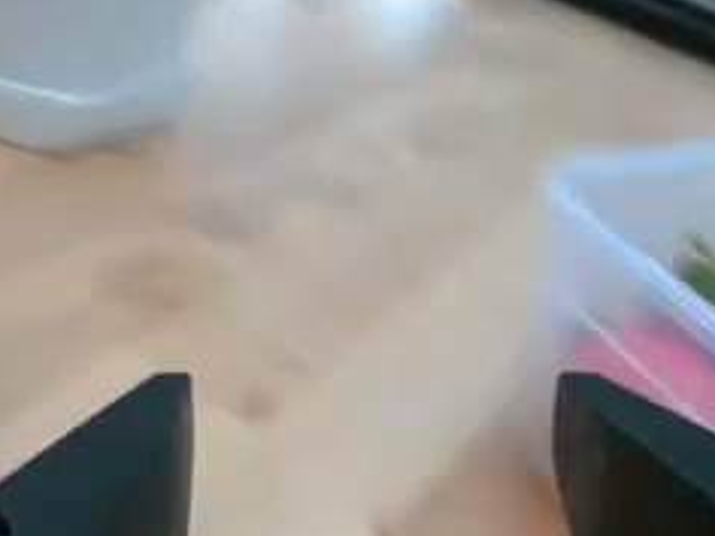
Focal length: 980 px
the point at x=210, y=1 observed depth (centimetres)	55.4
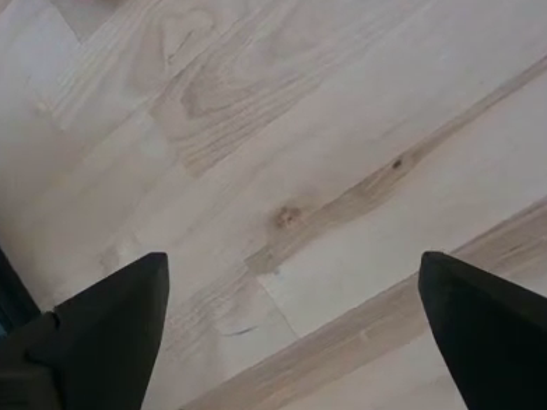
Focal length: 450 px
the point at x=175, y=406 observed depth (centimetres)	24.8
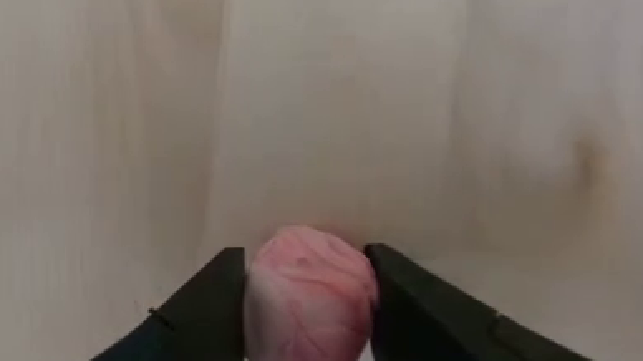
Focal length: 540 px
the point at x=575, y=161 observed depth (centimetres)	10.9
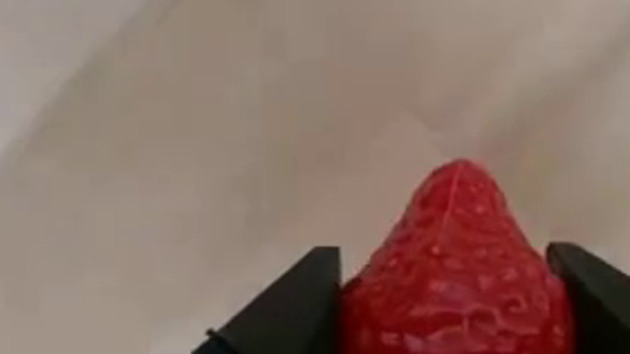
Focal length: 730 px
the point at x=45, y=321 observed depth (centimetres)	14.5
